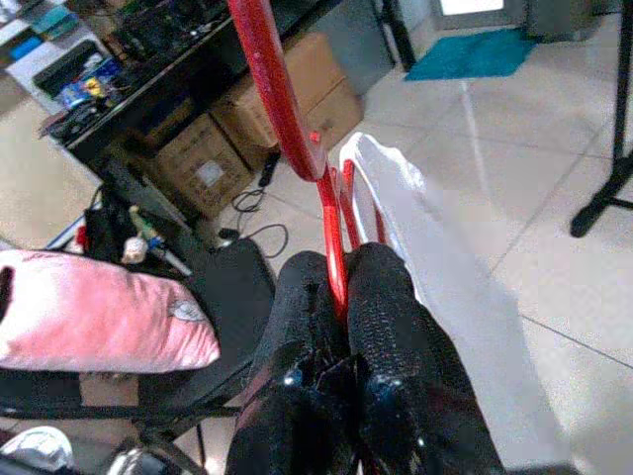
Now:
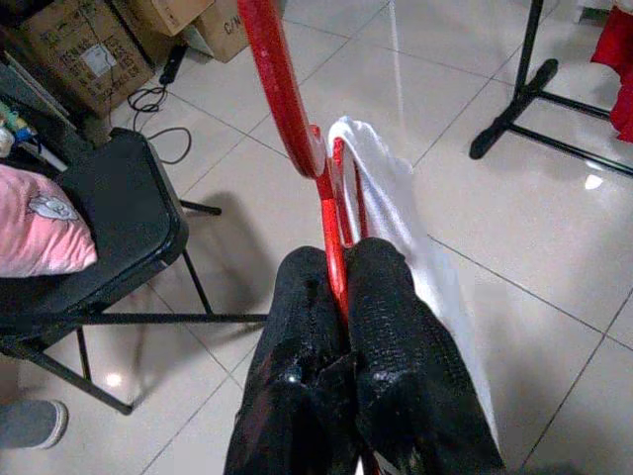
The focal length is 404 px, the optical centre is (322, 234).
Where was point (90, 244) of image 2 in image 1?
[214, 342]
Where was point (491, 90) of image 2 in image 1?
[585, 166]
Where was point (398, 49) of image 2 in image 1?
[478, 136]
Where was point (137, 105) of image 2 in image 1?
[240, 206]
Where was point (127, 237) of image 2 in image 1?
[245, 334]
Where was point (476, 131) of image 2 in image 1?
[574, 208]
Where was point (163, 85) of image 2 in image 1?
[262, 187]
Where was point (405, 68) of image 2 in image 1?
[487, 153]
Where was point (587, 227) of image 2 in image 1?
out of view
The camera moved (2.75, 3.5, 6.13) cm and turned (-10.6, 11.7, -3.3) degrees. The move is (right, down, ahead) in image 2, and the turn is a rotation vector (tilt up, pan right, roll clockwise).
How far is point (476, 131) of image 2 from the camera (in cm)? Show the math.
Same point in image 1: (574, 208)
Lens distortion: small
With the camera's turn undone = (574, 208) rotated by (10.6, -11.7, 3.3) degrees = (479, 149)
Disparity in y = 149 - 131 = 18 px
Pixels from centre = 149 - 234 = -85 px
Depth = (focal length × move down - pixels from centre × move ahead) / disparity = (404 × 3.5 - (-85) × 6.13) / 18 = (1414 - (-521.05)) / 18 = 1935.05 / 18 = 107.5 cm
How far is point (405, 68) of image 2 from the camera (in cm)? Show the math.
Same point in image 1: (487, 153)
Lens distortion: small
With the camera's turn undone = (487, 153) rotated by (10.6, -11.7, 3.3) degrees = (409, 86)
Disparity in y = 86 - 68 = 18 px
Pixels from centre = 86 - 234 = -148 px
Depth = (focal length × move down - pixels from centre × move ahead) / disparity = (404 × 3.5 - (-148) × 6.13) / 18 = (1414 - (-907.24)) / 18 = 2321.24 / 18 = 129.0 cm
